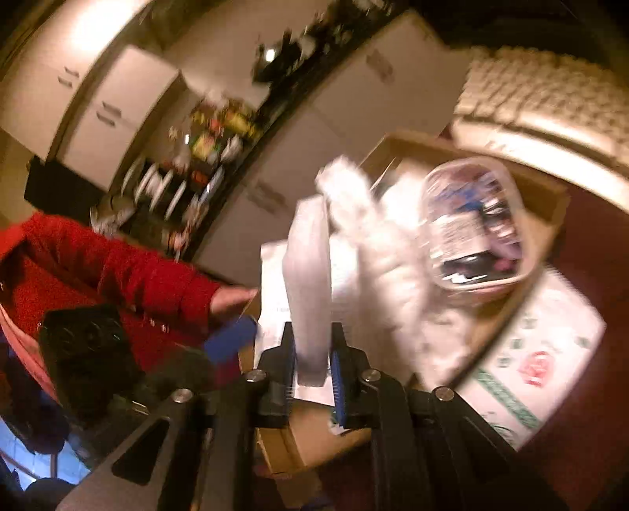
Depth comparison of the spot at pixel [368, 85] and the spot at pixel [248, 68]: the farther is the spot at pixel [248, 68].
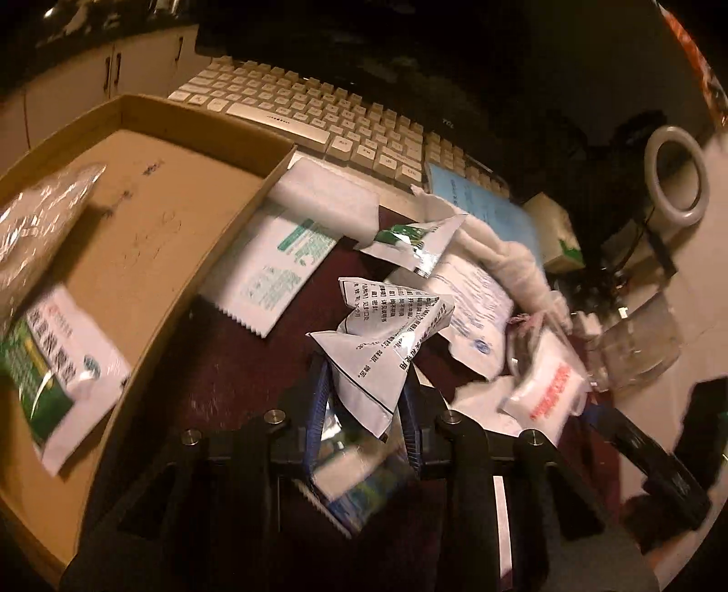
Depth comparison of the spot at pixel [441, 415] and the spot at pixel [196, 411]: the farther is the spot at pixel [196, 411].
